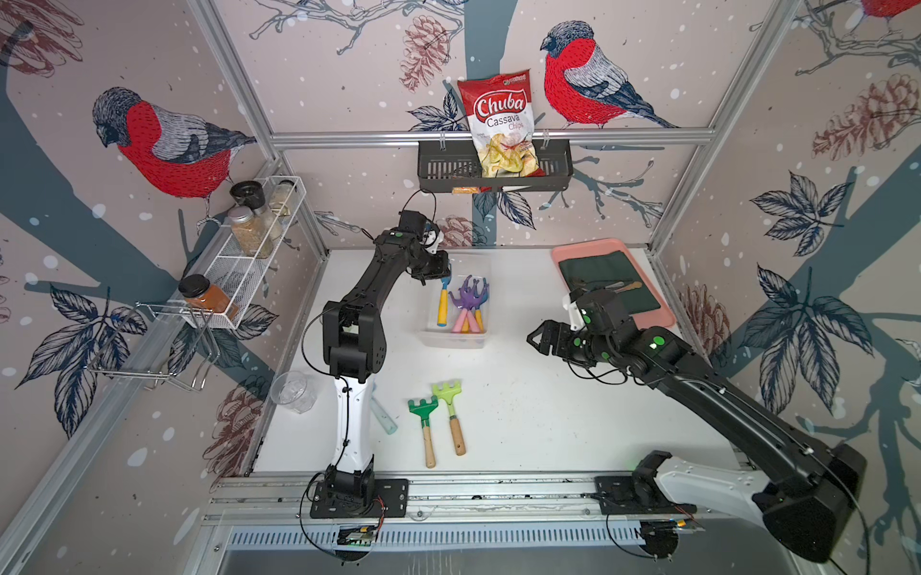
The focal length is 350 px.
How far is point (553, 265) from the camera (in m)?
1.184
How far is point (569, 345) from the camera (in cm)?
65.2
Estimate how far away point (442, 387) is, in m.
0.899
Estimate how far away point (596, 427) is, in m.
0.847
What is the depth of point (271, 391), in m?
0.982
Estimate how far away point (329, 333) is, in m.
0.588
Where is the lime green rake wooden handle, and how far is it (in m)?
(448, 392), 0.903 m
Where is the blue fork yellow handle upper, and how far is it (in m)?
(479, 301), 1.049 m
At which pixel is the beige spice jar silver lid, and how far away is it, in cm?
(253, 230), 73.0 cm
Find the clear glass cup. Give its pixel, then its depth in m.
(294, 390), 0.895 m
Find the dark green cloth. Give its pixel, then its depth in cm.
(611, 273), 115.1 cm
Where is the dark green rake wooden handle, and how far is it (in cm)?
(424, 409), 86.9 cm
